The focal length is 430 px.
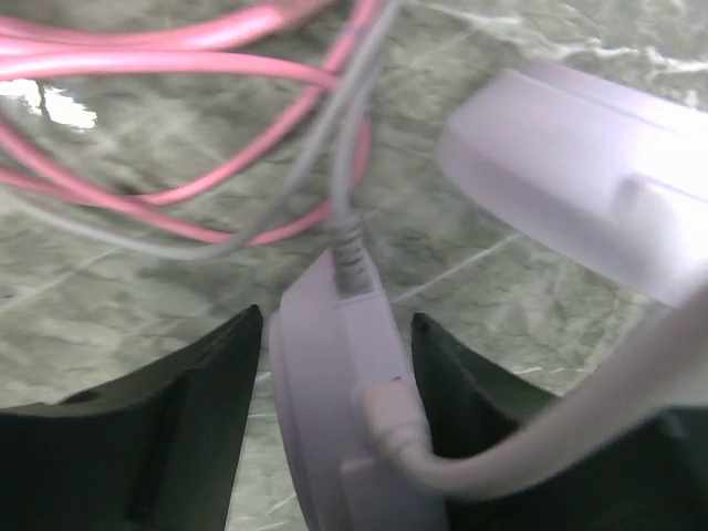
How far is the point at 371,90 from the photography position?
137mm

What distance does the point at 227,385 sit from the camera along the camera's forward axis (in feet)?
0.36

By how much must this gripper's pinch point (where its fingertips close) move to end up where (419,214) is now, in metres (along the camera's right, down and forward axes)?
(0.031, -0.038, 0.013)

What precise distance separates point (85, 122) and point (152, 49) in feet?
0.17

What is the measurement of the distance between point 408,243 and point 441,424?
84 millimetres

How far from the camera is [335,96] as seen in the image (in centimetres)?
13.3

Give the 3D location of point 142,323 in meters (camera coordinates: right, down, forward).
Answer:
(-0.076, 0.020, 0.155)

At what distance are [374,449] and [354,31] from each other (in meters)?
0.11

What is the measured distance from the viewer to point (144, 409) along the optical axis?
68 mm

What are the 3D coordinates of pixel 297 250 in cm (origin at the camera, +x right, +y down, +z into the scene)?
(-2.0, -0.6, 15.7)

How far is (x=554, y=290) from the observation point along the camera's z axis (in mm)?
199

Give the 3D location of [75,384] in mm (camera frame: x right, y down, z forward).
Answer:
(-103, 43, 160)

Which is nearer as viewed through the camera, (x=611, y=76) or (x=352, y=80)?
(x=352, y=80)

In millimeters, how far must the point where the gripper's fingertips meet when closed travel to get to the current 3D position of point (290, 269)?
26

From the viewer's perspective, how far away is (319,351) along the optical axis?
10.7 centimetres

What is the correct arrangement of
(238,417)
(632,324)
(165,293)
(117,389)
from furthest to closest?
(632,324), (165,293), (238,417), (117,389)

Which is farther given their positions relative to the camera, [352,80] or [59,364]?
[59,364]

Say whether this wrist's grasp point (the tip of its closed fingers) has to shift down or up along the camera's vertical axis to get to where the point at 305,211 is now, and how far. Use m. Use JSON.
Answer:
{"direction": "up", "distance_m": 0.037}

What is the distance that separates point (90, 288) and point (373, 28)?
12.3cm

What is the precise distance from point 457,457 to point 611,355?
0.629ft

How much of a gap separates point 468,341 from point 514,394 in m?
0.12

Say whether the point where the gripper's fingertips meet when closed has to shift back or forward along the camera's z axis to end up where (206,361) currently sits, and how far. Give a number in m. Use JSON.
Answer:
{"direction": "back", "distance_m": 0.053}

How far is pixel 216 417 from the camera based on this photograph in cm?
10.2

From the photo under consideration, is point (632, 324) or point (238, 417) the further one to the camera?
point (632, 324)

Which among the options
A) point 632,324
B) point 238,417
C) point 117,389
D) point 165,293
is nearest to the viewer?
point 117,389

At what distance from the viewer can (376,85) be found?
137mm

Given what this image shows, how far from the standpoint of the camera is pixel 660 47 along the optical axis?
155 millimetres
